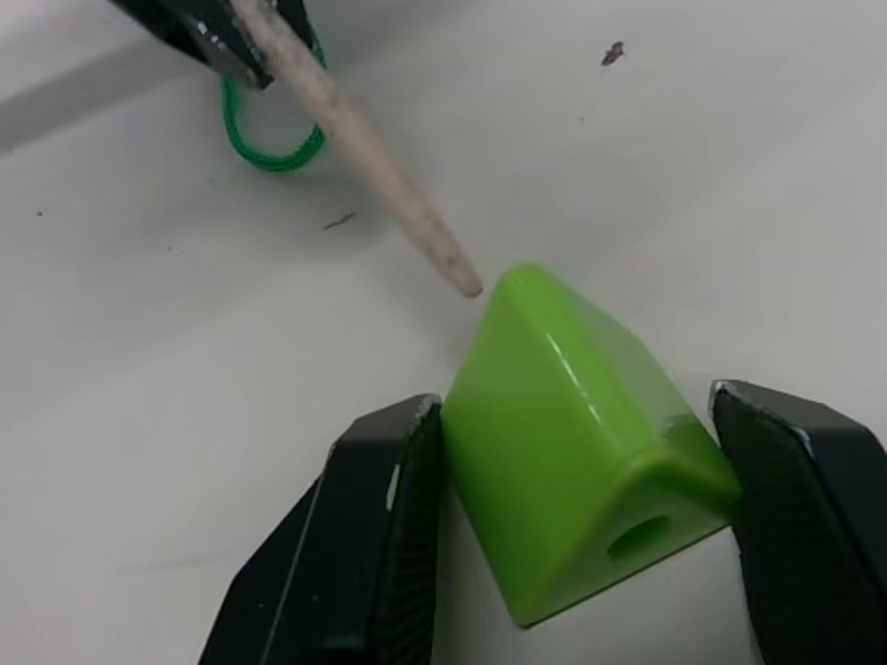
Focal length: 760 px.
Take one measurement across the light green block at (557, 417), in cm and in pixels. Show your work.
True size ≈ 3.7 cm
Opposite edges: (492, 293), (637, 571)
Size in the image = √((637 − 492)² + (571 − 293)²) = 314 px
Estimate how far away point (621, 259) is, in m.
0.11
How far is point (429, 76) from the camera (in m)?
0.14
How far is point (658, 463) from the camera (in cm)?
7.0
